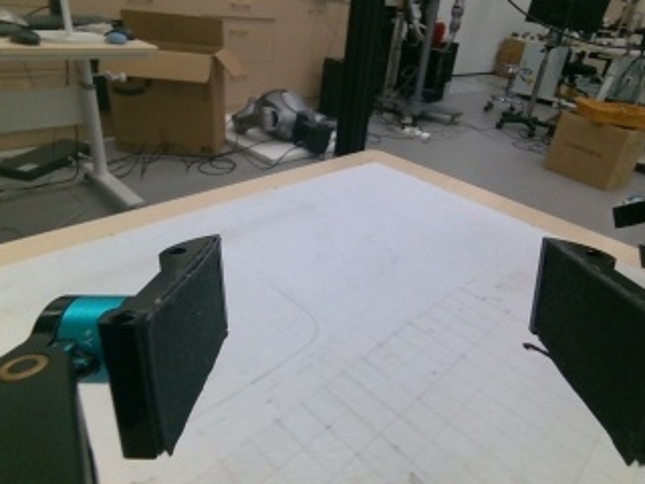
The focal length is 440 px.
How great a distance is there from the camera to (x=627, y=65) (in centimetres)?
302.3

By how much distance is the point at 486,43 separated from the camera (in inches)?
184.35

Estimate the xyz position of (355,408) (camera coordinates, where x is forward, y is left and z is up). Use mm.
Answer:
(272, -21, -104)

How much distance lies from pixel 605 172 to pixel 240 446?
111.46 inches

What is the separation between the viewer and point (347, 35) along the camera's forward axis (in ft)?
4.481

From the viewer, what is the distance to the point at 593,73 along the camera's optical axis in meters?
4.110

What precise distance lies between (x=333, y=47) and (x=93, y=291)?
128.78 inches

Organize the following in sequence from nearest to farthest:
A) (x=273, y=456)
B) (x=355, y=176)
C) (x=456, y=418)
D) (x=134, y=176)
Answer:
(x=273, y=456)
(x=456, y=418)
(x=355, y=176)
(x=134, y=176)

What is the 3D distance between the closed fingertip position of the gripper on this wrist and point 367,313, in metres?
0.248

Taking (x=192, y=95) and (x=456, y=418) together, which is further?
(x=192, y=95)

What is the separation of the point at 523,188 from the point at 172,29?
6.607ft

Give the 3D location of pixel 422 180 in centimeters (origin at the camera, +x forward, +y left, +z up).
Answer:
(63.1, -14.5, 9.0)

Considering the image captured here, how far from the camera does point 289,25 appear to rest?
2.886 m

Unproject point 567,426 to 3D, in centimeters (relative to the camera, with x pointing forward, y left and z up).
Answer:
(27.3, -15.7, -11.8)

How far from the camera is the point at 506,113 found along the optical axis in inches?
142.69

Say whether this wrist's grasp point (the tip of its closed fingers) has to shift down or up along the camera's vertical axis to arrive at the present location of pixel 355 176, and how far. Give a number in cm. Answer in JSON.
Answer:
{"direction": "up", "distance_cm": 9.9}

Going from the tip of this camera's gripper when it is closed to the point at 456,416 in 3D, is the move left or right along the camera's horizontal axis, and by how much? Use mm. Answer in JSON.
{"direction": "right", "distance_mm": 71}

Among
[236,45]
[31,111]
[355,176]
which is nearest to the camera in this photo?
[355,176]

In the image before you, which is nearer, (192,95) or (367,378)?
(367,378)

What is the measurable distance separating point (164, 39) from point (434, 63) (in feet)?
8.639

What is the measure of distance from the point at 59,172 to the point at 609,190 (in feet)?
9.635

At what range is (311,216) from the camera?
495mm

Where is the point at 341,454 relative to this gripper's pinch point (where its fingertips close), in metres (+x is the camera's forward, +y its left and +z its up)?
(0.132, 0.003, -0.113)

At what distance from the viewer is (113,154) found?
7.316 feet

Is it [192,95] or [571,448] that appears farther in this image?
[192,95]

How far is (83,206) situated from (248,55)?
1514 mm

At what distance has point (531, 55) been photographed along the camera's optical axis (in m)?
3.997
